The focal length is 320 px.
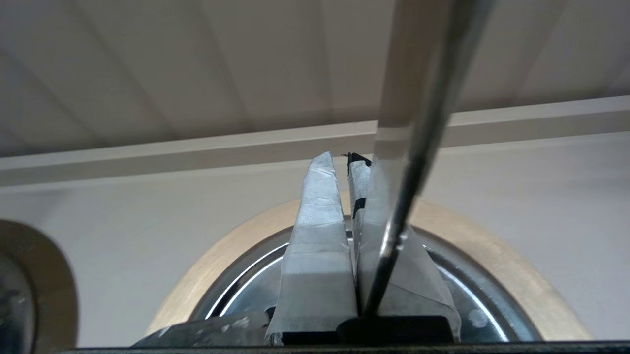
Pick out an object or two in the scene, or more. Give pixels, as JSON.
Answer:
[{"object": "handle", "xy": [423, 148]}, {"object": "lid", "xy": [473, 294]}]

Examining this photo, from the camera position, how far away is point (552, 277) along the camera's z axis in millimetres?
226
